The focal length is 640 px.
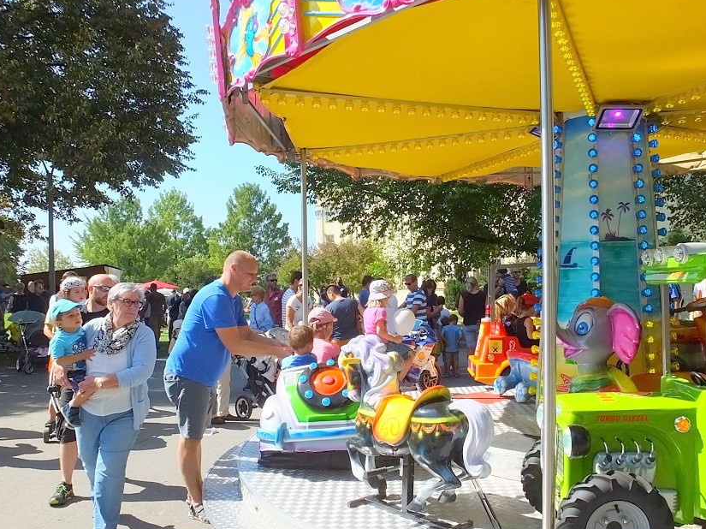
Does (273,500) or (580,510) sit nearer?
(580,510)

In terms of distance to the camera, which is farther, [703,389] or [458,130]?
[458,130]

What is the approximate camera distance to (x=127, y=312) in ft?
14.0

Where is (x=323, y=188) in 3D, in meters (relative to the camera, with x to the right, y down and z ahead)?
(-0.69, -1.75, 15.14)

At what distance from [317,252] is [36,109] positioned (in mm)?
27458

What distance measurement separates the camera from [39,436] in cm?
758

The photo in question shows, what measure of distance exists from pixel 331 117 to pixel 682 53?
3052mm

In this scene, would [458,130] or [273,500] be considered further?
[458,130]

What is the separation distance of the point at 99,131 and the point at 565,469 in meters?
14.0

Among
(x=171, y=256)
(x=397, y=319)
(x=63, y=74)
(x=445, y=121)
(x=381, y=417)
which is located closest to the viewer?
(x=381, y=417)

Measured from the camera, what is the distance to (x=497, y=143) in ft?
24.7

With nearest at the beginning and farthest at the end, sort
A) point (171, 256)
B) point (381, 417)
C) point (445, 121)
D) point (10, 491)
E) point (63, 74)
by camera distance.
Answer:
point (381, 417)
point (10, 491)
point (445, 121)
point (63, 74)
point (171, 256)

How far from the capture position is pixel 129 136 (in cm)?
1548

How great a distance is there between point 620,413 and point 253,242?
225 ft

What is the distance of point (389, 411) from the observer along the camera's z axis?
3.77m

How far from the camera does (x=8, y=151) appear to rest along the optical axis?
15.4 metres

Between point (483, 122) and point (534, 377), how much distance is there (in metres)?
2.76

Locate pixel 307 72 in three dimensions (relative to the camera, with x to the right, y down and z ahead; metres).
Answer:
(-0.34, -1.45, 4.97)

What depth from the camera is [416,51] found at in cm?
465

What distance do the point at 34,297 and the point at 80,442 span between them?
1162cm

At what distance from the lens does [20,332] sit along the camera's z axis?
1412 centimetres

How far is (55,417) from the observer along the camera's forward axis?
687cm

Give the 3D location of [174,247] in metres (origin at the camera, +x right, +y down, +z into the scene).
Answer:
(-16.33, -1.48, 59.98)
